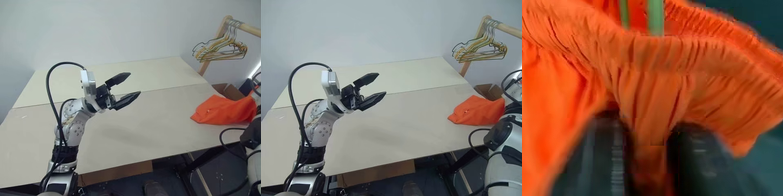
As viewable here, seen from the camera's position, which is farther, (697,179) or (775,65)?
(775,65)

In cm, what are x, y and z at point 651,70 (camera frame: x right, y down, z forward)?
(0.0, -0.6, 7.2)

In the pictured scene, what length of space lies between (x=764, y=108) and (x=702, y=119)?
0.061 feet

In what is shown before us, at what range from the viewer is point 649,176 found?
0.08 metres

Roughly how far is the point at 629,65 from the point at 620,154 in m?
0.02

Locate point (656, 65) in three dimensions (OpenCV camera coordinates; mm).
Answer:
(1, -7, 72)

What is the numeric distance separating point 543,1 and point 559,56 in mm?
23

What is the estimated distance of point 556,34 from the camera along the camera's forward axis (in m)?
0.10

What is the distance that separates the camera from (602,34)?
7.2 centimetres

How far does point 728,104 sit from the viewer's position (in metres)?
0.09

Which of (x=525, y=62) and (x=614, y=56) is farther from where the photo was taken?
(x=525, y=62)

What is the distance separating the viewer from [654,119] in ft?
0.26

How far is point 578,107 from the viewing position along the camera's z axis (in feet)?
0.35

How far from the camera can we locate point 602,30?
2.81 inches

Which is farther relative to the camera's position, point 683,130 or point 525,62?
point 525,62

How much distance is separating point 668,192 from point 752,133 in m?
0.03

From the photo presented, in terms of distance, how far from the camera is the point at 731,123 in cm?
9.2

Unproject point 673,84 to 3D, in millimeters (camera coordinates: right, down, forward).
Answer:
(4, -3, 75)

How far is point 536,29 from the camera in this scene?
3.95 inches

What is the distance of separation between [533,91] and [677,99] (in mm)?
62

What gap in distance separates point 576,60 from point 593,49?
20mm
